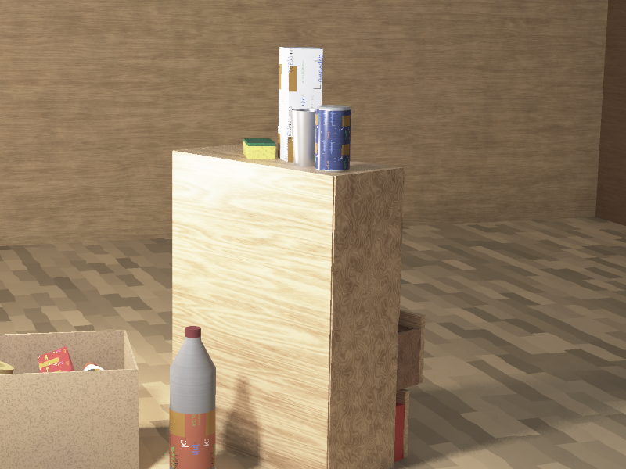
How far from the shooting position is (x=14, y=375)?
254.5 centimetres

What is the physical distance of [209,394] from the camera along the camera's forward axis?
2.548m

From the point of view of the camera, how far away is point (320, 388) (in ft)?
8.423

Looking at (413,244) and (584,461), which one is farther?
(413,244)

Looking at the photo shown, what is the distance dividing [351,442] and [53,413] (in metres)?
0.576

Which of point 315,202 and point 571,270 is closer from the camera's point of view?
point 315,202

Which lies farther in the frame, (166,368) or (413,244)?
(413,244)

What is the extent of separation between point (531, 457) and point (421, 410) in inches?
14.26

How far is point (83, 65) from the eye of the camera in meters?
4.856

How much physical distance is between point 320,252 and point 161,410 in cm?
73.0

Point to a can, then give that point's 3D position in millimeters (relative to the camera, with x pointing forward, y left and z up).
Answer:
[332,138], at (2506, -37, 178)

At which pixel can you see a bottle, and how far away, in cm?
[192, 405], 253.6 cm

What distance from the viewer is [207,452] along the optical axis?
256.6 centimetres

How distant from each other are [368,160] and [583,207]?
1.027 meters

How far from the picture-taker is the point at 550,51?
5.530m

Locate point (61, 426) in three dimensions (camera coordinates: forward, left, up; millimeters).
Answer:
(2583, 482, -368)

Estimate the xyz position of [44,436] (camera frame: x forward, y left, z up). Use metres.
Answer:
(2.579, 0.515, -0.387)

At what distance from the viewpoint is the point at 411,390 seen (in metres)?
3.238

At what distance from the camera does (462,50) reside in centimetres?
538.6
